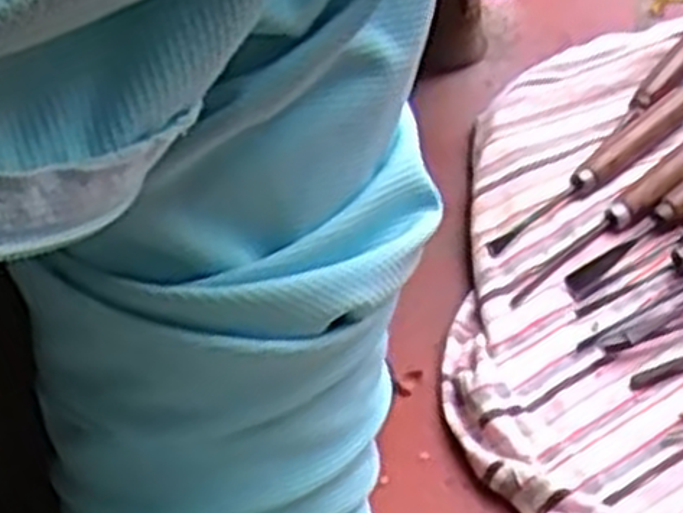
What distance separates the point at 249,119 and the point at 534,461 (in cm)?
41.3

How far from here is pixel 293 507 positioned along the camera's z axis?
0.256 meters

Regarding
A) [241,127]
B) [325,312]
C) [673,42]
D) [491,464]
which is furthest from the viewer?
[673,42]

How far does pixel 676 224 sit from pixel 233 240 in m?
0.524

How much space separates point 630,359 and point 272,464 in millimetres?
422

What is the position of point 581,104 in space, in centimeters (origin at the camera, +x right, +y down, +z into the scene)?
(16.8, -10.7, 80.1)

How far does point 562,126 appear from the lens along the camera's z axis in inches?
31.23

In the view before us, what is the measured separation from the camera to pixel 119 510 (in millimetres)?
252

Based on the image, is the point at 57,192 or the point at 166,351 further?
the point at 166,351

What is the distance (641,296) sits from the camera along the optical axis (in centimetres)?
66.8

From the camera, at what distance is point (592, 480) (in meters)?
0.576

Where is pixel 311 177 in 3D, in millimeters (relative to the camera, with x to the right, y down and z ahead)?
(-5, -15, 226)

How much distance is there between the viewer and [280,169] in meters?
0.220

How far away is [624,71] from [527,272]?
0.209m

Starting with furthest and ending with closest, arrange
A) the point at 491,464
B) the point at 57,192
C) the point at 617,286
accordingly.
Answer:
1. the point at 617,286
2. the point at 491,464
3. the point at 57,192

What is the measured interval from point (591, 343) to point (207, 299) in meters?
0.453

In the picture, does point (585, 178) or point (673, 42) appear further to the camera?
point (673, 42)

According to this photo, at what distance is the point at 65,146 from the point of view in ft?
0.555

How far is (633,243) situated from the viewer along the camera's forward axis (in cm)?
69.9

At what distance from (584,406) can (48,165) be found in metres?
0.490

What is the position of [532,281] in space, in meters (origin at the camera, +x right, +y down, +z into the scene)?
(0.114, 0.015, 0.686)

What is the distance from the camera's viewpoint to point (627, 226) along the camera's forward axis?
70.1 centimetres

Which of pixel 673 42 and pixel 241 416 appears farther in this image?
pixel 673 42
